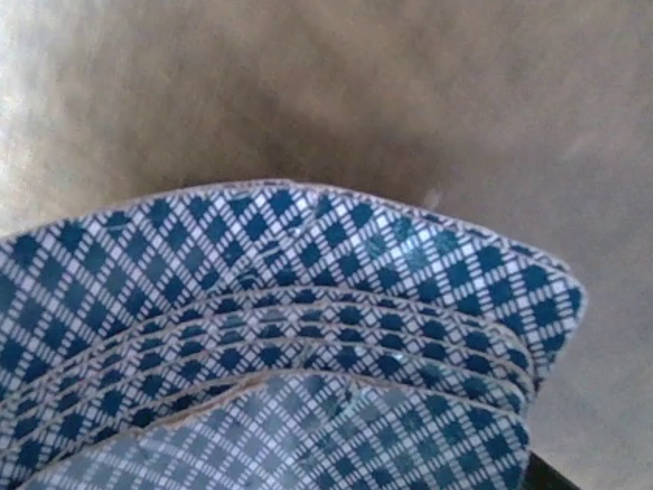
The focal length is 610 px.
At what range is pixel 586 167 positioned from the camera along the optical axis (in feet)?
0.258

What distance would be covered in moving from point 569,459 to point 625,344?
0.028 metres

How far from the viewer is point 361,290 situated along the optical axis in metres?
0.066

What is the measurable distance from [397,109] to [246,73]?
18mm

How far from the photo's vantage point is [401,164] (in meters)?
0.076

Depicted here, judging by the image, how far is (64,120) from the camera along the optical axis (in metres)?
0.067

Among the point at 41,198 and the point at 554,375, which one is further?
the point at 554,375

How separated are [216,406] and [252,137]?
3.2 cm

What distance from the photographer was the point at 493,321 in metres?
0.067

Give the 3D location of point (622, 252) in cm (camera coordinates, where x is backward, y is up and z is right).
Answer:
(-8.7, -0.1, 4.0)

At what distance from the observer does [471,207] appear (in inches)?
3.17

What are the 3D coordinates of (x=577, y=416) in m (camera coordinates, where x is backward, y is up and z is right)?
(-0.106, -0.028, 0.041)

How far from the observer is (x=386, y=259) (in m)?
0.065

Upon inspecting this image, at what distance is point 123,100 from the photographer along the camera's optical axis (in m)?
0.067

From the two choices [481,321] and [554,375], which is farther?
[554,375]

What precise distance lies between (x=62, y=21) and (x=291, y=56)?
0.025m

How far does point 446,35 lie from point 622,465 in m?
0.087

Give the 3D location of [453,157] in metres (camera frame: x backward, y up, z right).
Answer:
(-0.076, 0.011, 0.015)

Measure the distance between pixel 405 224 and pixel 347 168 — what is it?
15mm

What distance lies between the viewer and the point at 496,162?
0.077 metres
